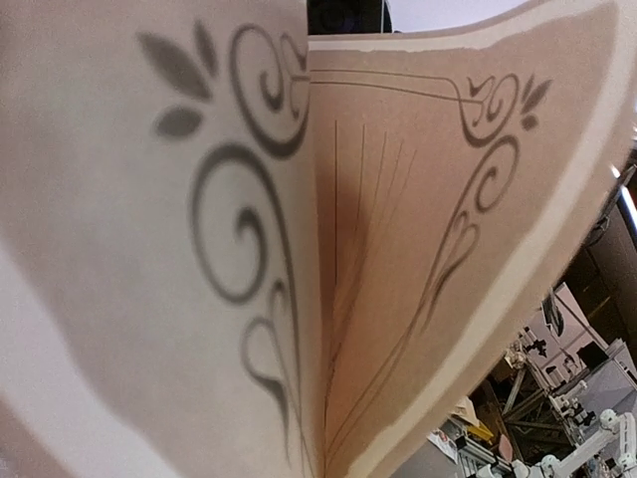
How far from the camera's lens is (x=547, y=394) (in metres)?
2.63

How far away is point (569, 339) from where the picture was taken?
3.27 metres

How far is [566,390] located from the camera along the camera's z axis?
8.439ft

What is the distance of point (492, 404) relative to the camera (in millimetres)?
2978

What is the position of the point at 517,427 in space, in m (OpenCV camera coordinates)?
(2.006, 1.907, 2.828)

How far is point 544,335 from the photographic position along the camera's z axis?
3.80 metres

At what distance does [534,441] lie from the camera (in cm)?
266.5

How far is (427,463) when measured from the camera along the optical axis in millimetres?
542

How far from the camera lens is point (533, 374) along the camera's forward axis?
9.838 ft

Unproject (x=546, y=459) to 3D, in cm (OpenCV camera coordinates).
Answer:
(61.2, 59.1, 67.6)

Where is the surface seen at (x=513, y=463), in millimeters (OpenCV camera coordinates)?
(535, 618, 732)

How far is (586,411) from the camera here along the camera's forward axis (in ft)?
7.17
